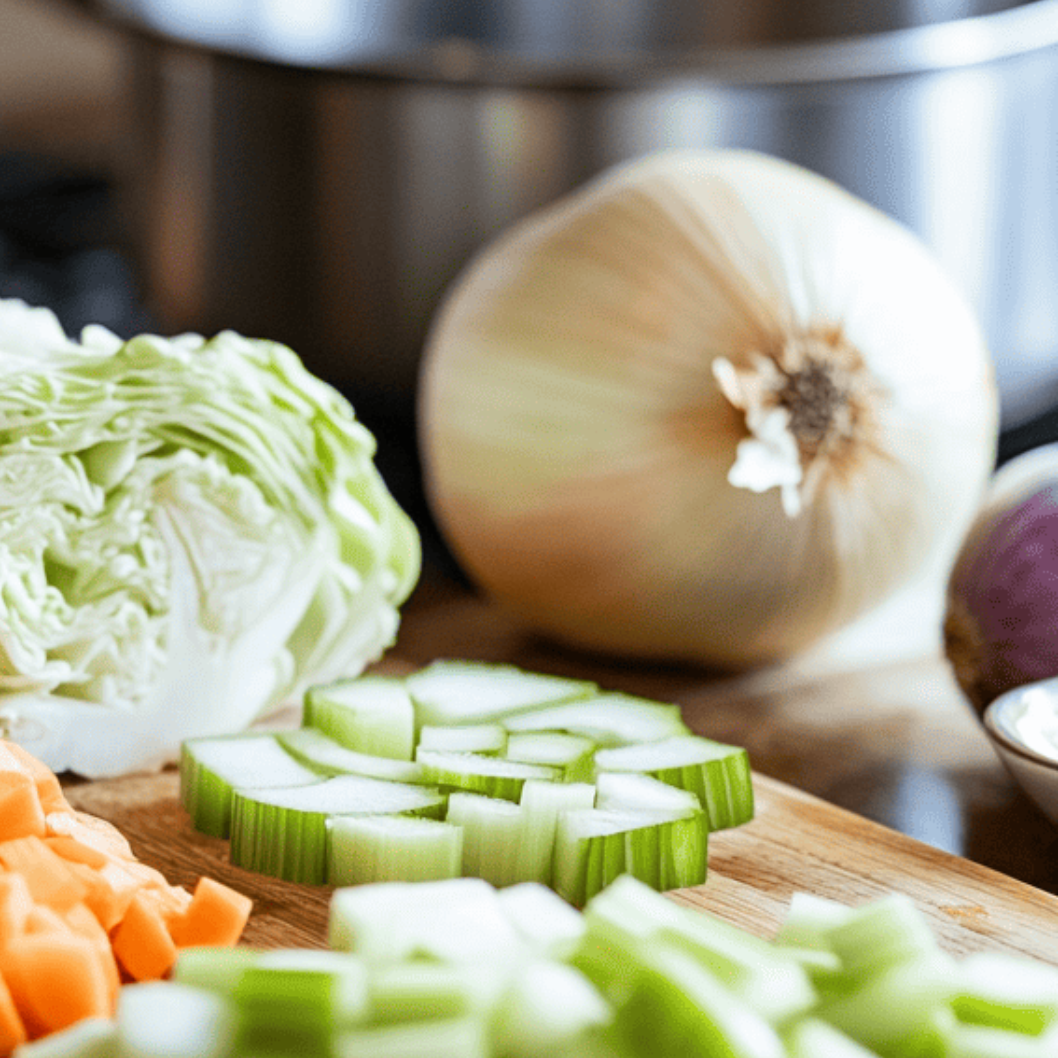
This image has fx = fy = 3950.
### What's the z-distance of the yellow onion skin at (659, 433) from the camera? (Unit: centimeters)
68.6 centimeters.

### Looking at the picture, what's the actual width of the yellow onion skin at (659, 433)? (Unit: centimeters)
10.1 centimeters.

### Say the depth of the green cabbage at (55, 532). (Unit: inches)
26.0 inches.

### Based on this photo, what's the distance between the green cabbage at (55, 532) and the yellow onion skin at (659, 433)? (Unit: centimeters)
10.9 centimeters.

